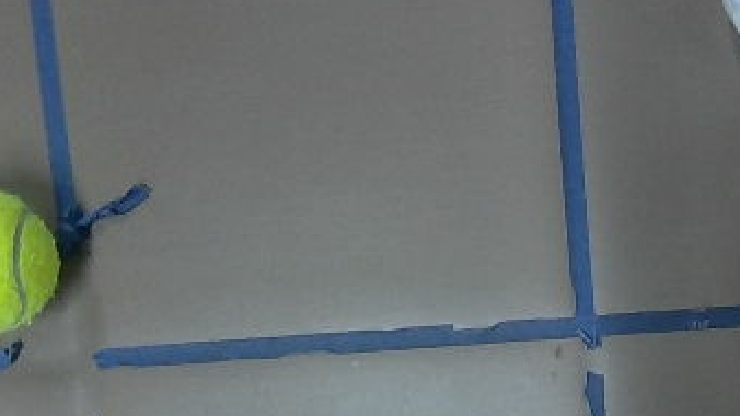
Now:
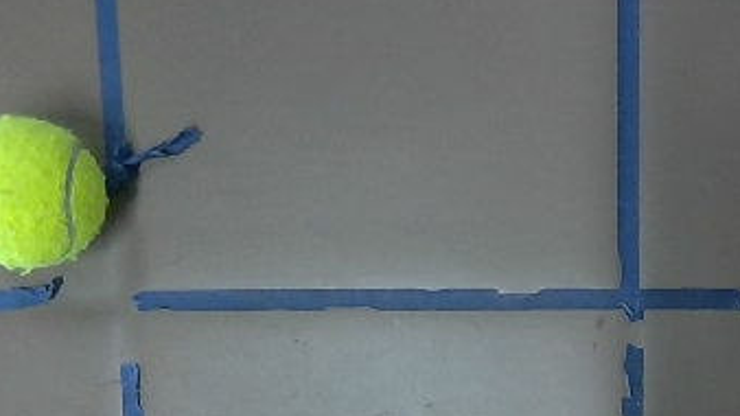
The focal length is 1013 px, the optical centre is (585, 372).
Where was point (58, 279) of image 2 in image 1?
[17, 343]
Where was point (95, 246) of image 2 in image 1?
[50, 308]
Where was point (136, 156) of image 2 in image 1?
[87, 217]
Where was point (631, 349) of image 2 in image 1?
[591, 376]
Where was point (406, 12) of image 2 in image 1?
[344, 56]
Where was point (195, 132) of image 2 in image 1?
[144, 189]
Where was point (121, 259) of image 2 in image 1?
[79, 319]
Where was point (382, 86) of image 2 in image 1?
[325, 131]
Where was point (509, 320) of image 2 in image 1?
[466, 355]
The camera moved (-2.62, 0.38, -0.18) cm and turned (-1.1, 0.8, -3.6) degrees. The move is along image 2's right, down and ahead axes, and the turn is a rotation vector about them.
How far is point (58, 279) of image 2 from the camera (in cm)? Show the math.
Same point in image 1: (17, 343)
Lens distortion: small
With the camera's turn undone = (17, 343) rotated by (1.1, -0.8, 3.6) degrees = (1, 287)
Parallax in x = 1 − 58 = -57 px
Pixels from centre = 1 − 585 = -584 px
Depth = (focal length × move right − pixels from centre × move ahead) ÷ parallax = (1013 × (-2.62) − (-584) × (-0.18)) ÷ (-57) = (-2654.06 − 105.12) ÷ (-57) = -2759.18 ÷ (-57) = 48.4 cm
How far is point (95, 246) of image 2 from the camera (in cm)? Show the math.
Same point in image 1: (50, 308)
Lens distortion: small
With the camera's turn undone = (50, 308) rotated by (1.1, -0.8, 3.6) degrees = (37, 254)
Parallax in x = 37 − 95 = -58 px
Pixels from centre = 37 − 585 = -548 px
Depth = (focal length × move right − pixels from centre × move ahead) ÷ parallax = (1013 × (-2.62) − (-548) × (-0.18)) ÷ (-58) = (-2654.06 − 98.64) ÷ (-58) = -2752.7 ÷ (-58) = 47.5 cm
